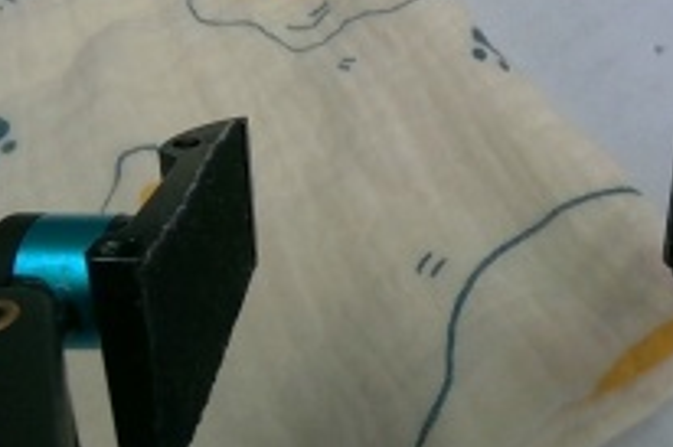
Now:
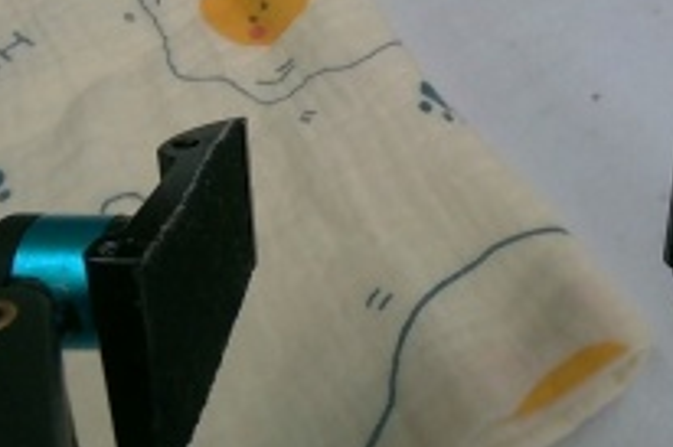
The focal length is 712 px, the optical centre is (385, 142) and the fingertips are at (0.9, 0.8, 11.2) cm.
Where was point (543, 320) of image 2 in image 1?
[618, 289]
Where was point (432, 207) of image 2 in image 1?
[489, 163]
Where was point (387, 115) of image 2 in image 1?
[436, 63]
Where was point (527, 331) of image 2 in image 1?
[601, 301]
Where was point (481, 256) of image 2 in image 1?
[545, 218]
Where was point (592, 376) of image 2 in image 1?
out of view
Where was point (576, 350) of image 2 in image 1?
[659, 324]
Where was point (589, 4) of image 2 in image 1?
out of view
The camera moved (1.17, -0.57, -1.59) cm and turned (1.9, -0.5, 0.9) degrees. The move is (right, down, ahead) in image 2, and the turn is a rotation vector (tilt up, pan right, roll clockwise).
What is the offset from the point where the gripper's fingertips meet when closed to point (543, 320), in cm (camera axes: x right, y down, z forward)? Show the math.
Same point in image 1: (618, 289)
Lens distortion: small
Without the rotation = (618, 289) rotated by (-1.9, 0.5, -0.9) degrees = (629, 310)
Parallax in x = 629 - 543 = 86 px
Pixels from centre = 629 - 385 = 244 px
Depth = (focal length * move right - pixels from centre * move ahead) / parallax = (712 * 1.17 - 244 * (-1.59)) / 86 = (833.04 - (-387.96)) / 86 = 1221 / 86 = 14.2 cm
Right of the camera = (x - centre x) * depth / focal length = (543 - 385) * 14.2 / 712 = 3.2 cm
Down from the camera = (y - centre y) * depth / focal length = (320 - 142) * 14.2 / 712 = 3.5 cm
From the fingertips = (right, down, depth) - fingertips = (3.2, 3.5, 14.2) - (0.9, 0.8, 11.2) = (2.3, 2.7, 3.0) cm
Between the fingers? no
